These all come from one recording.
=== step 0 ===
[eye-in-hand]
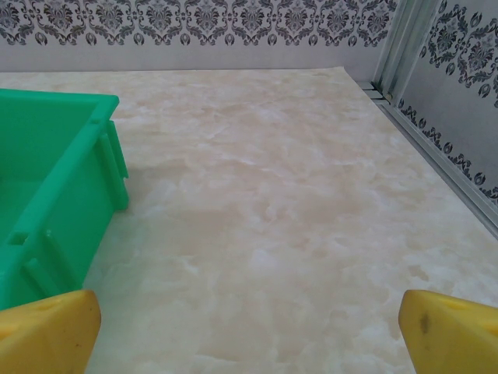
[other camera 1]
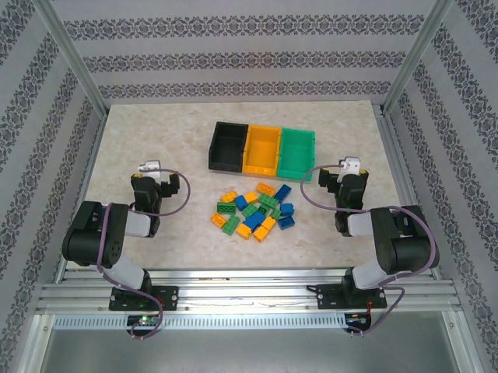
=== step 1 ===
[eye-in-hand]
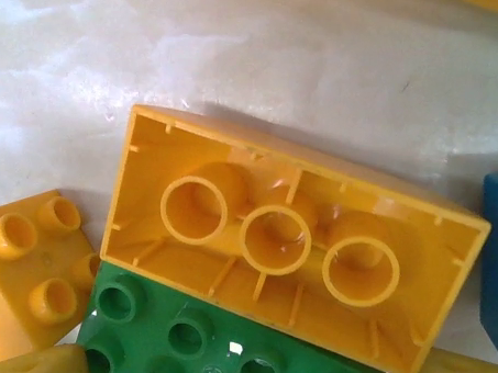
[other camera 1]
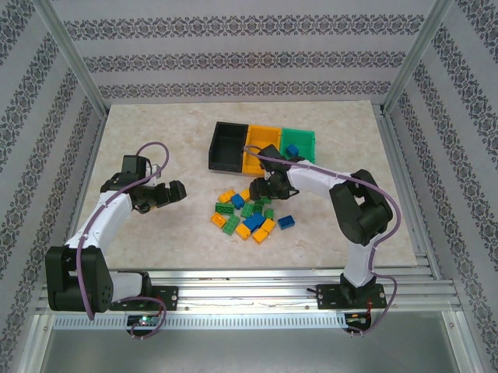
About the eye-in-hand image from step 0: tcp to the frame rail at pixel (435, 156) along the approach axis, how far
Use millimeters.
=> Something like 280 millimetres.
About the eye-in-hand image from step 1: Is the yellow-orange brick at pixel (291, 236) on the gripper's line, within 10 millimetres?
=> no
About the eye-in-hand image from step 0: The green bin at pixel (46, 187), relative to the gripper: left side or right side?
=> left
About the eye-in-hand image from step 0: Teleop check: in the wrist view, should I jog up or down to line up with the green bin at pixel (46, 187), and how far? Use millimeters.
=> Shift 11 millimetres up to line up.
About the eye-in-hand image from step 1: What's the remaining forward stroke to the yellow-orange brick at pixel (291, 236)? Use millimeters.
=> Roughly 7 millimetres ahead of the tips.
